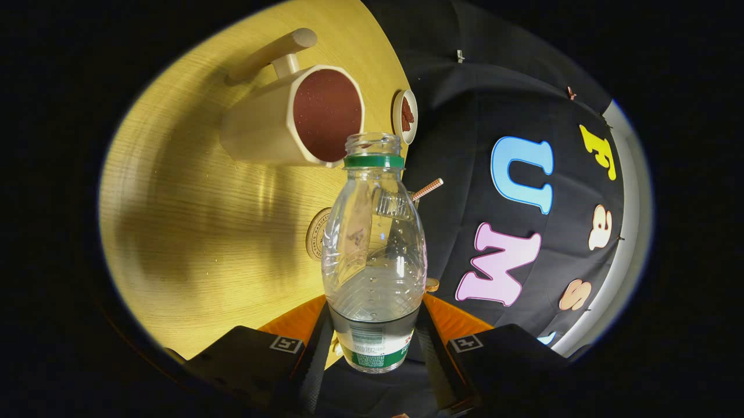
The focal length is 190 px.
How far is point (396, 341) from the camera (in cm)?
10.0
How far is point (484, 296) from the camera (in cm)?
59.8
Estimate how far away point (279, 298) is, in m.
0.209
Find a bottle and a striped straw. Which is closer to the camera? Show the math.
Bottle: pixel (375, 255), depth ≈ 9.2 cm
Striped straw: pixel (428, 188), depth ≈ 34.7 cm
Comparison: 9.2 < 34.7
Answer: bottle
